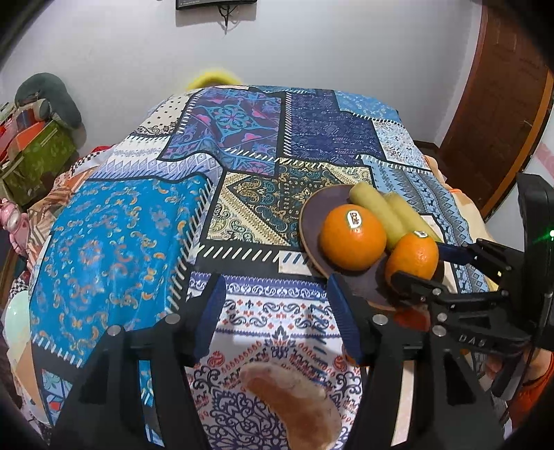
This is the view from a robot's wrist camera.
The distance from the surface at [114, 239] to the surface at [453, 265] is 42.9 cm.
The distance from the surface at [170, 156] to the surface at [268, 365] is 30.0 cm.
The distance from the surface at [99, 179] to the surface at [271, 268] is 29.5 cm.
Measured from the camera, the closer of the surface at [114, 239] and the surface at [412, 321] is the surface at [412, 321].
Taking the surface at [268, 365] as the reference, the surface at [170, 156] is farther away by 13.9 cm.
